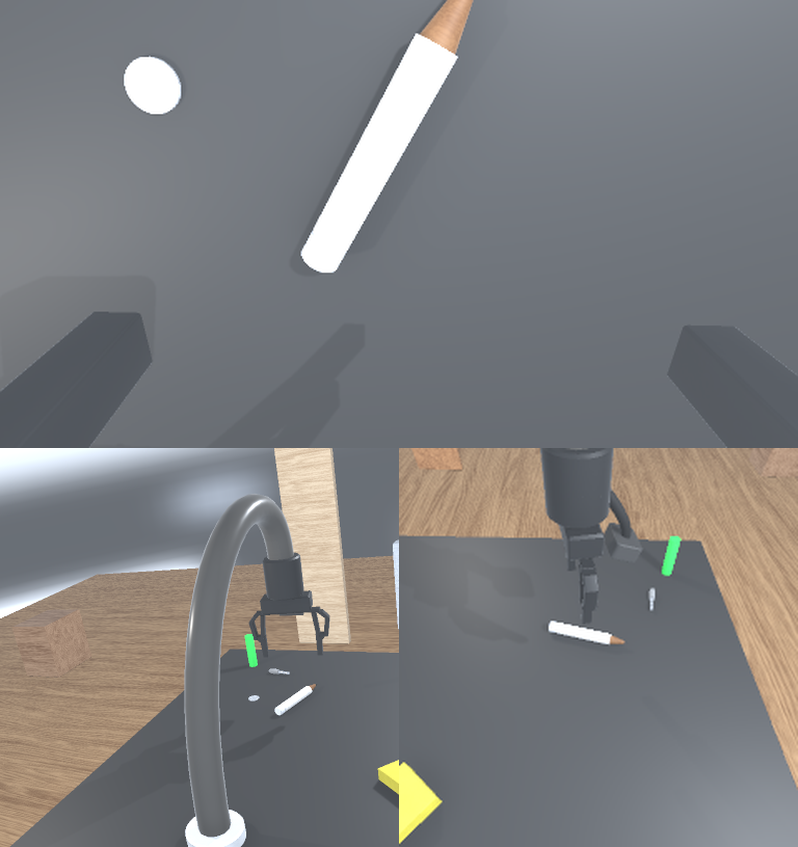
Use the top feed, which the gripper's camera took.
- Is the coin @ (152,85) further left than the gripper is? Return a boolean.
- true
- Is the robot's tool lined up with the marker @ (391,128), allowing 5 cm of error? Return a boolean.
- true
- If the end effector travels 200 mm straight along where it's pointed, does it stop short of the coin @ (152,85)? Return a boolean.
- false
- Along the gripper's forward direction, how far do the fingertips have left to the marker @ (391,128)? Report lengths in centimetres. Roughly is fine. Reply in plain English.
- Measured along the approach axis, the fingertips are short of the marker @ (391,128) by 10 cm.
